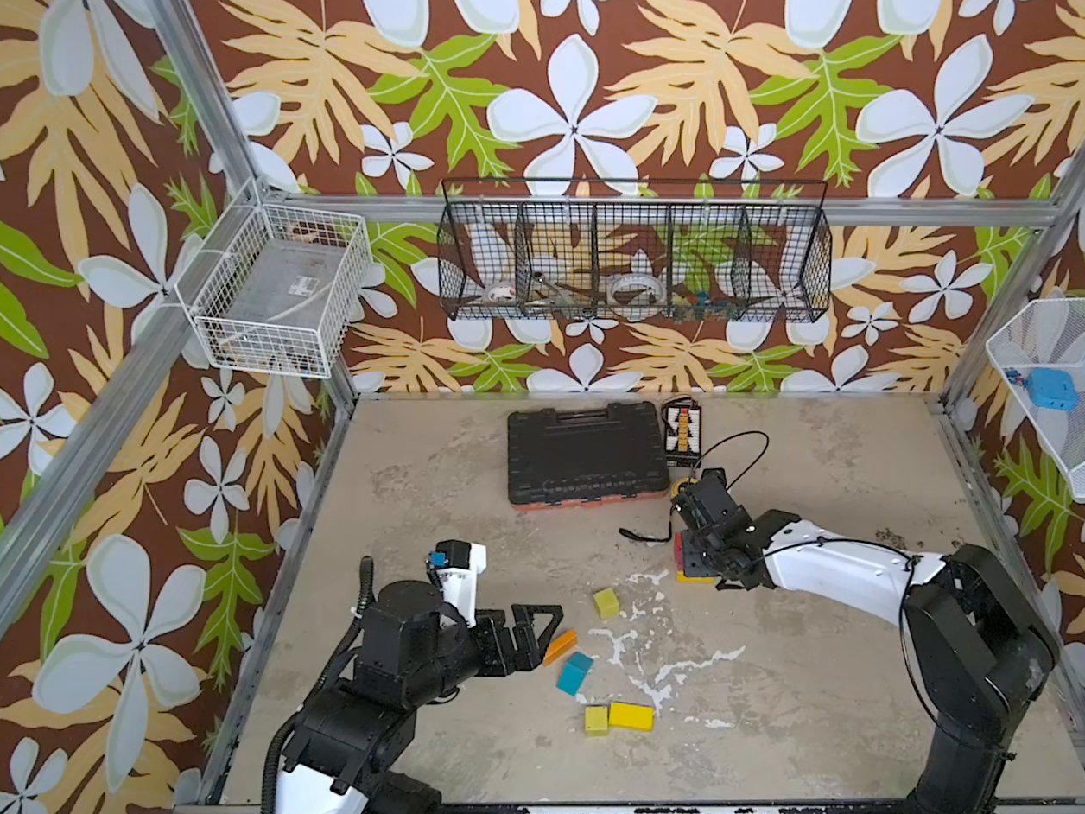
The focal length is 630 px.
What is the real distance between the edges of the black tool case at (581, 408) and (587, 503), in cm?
21.0
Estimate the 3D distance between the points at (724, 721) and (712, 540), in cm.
27.3
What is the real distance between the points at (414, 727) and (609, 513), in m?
0.536
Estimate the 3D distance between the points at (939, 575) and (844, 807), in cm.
43.0
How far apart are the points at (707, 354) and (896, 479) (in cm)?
40.6
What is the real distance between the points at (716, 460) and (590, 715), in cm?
50.5
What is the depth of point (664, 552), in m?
1.010
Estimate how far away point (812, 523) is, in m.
0.670
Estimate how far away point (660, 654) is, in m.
0.911
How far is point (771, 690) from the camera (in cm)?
87.8
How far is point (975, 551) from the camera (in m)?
0.527
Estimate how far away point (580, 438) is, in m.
1.118
